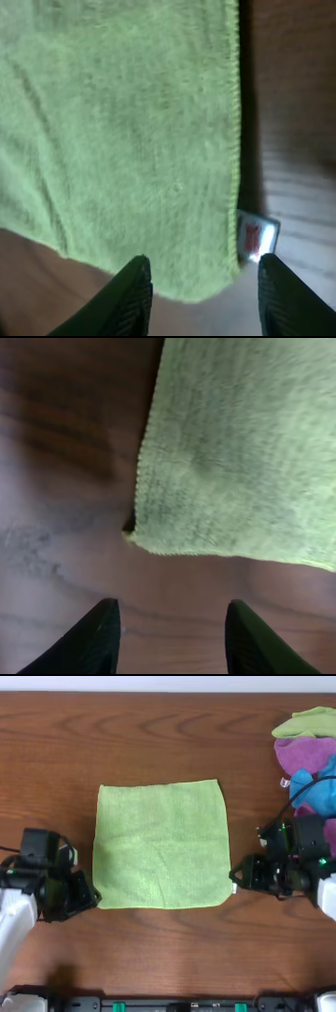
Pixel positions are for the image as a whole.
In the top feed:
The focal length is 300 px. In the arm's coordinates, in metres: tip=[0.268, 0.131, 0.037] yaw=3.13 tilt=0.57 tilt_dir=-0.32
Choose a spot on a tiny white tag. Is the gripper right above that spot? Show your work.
Tiny white tag: at (257, 232)
Spot straight below the gripper: (260, 218)
Offset right in the image ≈ -0.001 m
Offset up in the image ≈ -0.007 m
Image right, in the arm's axes = (cos(yaw), sin(yaw)) = (cos(3.13), sin(3.13)) = (-1.000, 0.012)
Image up, in the arm's axes = (-sin(yaw), cos(yaw)) = (-0.012, -1.000)
Move = offset right × image right + offset up × image up = -0.001 × (-1.000, 0.012) + (-0.007) × (-0.012, -1.000) = (0.001, 0.007) m
Target = tip + move = (0.268, 0.131) + (0.001, 0.007) = (0.269, 0.138) m
Length of the move = √(0.001² + 0.007²) = 0.007 m
Lined up (within 0.02 m)? 0.007 < 0.02, so yes
